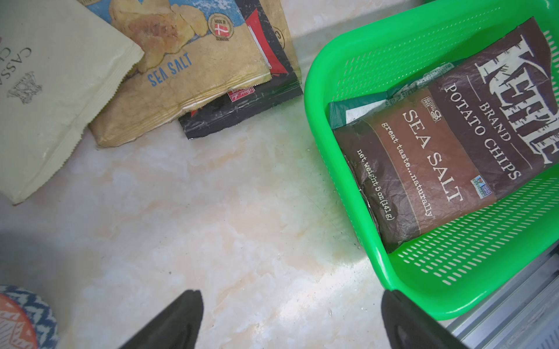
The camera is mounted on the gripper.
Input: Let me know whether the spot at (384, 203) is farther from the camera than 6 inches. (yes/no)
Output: yes
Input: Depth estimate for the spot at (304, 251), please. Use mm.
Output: around 251 millimeters
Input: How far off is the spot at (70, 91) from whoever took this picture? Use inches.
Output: around 7.5 inches
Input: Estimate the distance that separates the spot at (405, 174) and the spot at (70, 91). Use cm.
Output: around 35.9 centimeters
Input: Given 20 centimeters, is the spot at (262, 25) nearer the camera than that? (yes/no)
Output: no
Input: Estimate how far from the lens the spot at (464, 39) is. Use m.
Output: around 0.253 meters
